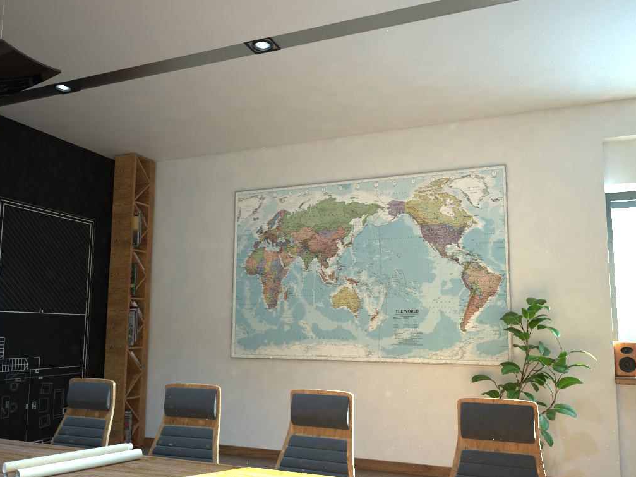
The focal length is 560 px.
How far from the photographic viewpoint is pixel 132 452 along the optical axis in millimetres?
2813

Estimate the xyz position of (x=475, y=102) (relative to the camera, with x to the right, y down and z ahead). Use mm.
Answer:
(1551, -1343, 5588)

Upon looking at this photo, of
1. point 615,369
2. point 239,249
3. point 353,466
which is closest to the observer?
point 353,466

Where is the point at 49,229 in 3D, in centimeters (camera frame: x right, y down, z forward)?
(-311, -10, 648)

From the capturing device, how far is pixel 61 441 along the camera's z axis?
147 inches

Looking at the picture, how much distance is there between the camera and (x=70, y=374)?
260 inches

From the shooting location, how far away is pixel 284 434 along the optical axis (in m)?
6.32

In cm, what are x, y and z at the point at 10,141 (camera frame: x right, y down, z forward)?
(-333, -105, 610)

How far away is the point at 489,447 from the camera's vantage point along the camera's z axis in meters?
2.81

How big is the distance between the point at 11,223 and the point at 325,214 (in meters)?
3.43

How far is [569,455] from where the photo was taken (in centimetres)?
520

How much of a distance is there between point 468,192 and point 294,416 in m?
3.56

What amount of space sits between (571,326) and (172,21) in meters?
4.45

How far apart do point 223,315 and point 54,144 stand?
2.84m

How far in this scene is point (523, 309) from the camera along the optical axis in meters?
5.06

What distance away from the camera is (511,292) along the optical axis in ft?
18.5

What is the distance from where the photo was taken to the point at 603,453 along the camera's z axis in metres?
5.09

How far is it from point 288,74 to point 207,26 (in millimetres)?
969

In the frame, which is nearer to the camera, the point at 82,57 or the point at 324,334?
the point at 82,57

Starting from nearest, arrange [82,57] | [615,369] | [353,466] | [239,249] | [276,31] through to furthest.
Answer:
[353,466], [276,31], [82,57], [615,369], [239,249]

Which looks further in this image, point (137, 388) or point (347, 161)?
point (137, 388)

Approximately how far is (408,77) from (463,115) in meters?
1.14

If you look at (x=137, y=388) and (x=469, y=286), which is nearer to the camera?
(x=469, y=286)
